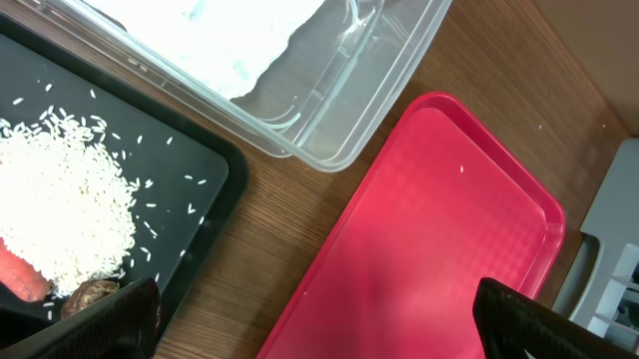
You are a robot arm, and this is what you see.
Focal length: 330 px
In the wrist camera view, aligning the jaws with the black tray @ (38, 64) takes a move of 7.4 inches left and 1.9 inches up.
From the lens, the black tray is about 8.5 inches away.
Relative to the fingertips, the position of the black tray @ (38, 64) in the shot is higher.
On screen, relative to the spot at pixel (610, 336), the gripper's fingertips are higher.
